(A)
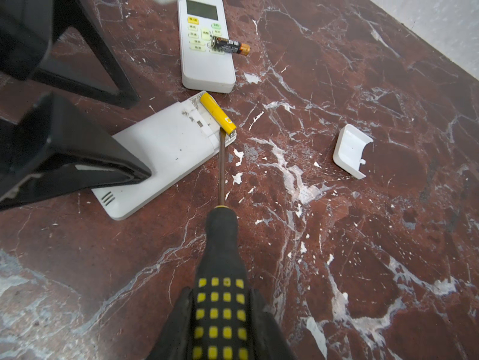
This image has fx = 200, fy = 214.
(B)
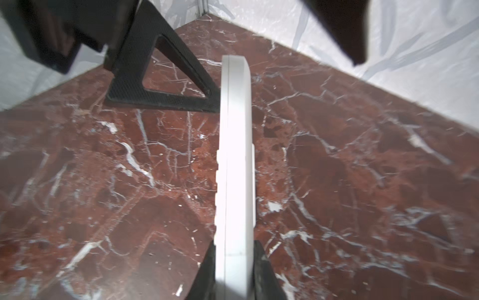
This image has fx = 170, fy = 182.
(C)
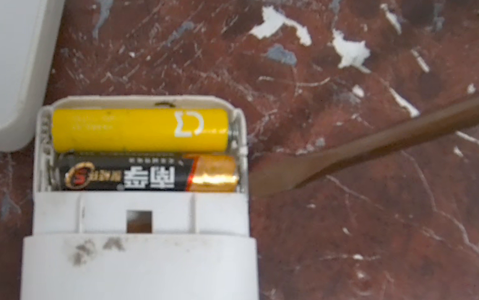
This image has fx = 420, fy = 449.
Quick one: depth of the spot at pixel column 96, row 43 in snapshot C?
123 mm
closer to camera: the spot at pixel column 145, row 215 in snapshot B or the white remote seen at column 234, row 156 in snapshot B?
the white remote seen at column 234, row 156 in snapshot B
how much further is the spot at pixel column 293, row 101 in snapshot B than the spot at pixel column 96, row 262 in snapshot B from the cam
146 mm
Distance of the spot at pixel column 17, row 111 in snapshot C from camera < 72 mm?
no
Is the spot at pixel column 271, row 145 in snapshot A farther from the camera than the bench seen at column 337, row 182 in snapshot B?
no
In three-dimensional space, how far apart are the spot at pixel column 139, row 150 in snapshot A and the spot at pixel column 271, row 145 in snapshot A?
130 mm
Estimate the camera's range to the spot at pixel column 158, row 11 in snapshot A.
231 mm
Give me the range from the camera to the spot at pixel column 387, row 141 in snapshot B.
309 mm
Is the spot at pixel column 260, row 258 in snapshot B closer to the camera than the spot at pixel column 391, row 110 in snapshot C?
yes
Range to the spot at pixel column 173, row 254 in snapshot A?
147 mm
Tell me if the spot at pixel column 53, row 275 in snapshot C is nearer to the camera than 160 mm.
yes
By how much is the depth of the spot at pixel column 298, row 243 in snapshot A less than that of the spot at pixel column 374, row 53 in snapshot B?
199 mm
